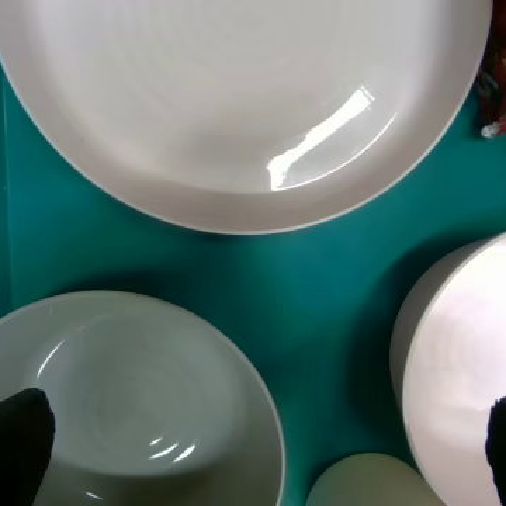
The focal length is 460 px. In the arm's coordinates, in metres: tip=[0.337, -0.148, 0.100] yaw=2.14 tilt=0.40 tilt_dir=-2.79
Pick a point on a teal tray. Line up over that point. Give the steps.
Teal tray: pixel (301, 290)
Going straight down, the gripper lands at: (249, 317)
Error right in the image ≈ 0.023 m
Error up in the image ≈ 0.012 m
Image right, in the arm's axes = (cos(yaw), sin(yaw)) = (cos(2.14), sin(2.14)) = (-0.539, 0.842)
Image up, in the arm's axes = (-sin(yaw), cos(yaw)) = (-0.842, -0.539)
Move = error right × image right + error up × image up = 0.023 × (-0.539, 0.842) + 0.012 × (-0.842, -0.539) = (-0.023, 0.013) m
Target = tip + move = (0.337, -0.148) + (-0.023, 0.013) = (0.314, -0.135) m
Length of the move = √((-0.023)² + 0.013²) = 0.026 m
Already lined up (within 0.02 m)? 0.026 ≥ 0.02, so no
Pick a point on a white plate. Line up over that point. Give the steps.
White plate: pixel (245, 113)
Going straight down, the gripper lands at: (249, 317)
Error right in the image ≈ -0.003 m
Error up in the image ≈ 0.085 m
Image right, in the arm's axes = (cos(yaw), sin(yaw)) = (cos(2.14), sin(2.14)) = (-0.539, 0.842)
Image up, in the arm's axes = (-sin(yaw), cos(yaw)) = (-0.842, -0.539)
Move = error right × image right + error up × image up = -0.003 × (-0.539, 0.842) + 0.085 × (-0.842, -0.539) = (-0.070, -0.048) m
Target = tip + move = (0.337, -0.148) + (-0.070, -0.048) = (0.267, -0.196) m
Length of the move = √((-0.070)² + (-0.048)²) = 0.085 m
Already lined up (within 0.02 m)? 0.085 ≥ 0.02, so no
